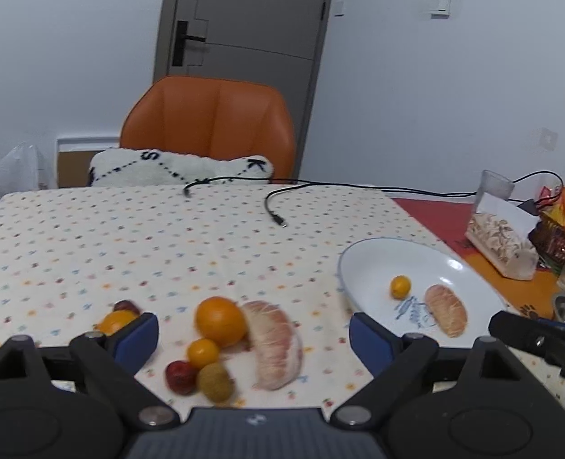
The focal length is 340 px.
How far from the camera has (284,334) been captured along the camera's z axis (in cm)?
26.1

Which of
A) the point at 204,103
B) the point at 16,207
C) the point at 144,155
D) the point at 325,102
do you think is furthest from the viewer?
the point at 325,102

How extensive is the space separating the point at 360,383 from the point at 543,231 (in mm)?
691

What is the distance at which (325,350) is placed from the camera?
278mm

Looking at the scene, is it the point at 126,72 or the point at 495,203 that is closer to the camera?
the point at 495,203

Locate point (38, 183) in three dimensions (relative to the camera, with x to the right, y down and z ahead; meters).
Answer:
(-1.098, -0.219, 1.219)

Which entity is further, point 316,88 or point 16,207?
point 316,88

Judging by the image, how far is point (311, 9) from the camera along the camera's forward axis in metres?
1.571

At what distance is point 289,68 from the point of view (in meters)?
1.703

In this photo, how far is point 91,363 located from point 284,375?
18.3cm

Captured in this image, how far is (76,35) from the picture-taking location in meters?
1.182

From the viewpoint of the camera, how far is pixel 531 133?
73.8 cm

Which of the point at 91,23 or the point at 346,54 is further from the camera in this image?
the point at 346,54

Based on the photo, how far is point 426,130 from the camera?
1.128 meters

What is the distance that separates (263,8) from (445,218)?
4.796ft

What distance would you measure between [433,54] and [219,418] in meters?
1.329

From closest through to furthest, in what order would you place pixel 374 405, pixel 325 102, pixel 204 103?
pixel 374 405
pixel 204 103
pixel 325 102

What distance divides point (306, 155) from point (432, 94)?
0.976 m

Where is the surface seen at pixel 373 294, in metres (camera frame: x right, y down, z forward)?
(0.101, 0.070, 0.356)

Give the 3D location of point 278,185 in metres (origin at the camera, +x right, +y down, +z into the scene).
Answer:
(-0.006, -0.081, 0.618)

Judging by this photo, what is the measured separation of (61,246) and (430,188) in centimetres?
114.2

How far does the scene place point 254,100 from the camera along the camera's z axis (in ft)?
2.922

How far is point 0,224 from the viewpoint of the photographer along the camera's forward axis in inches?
13.03
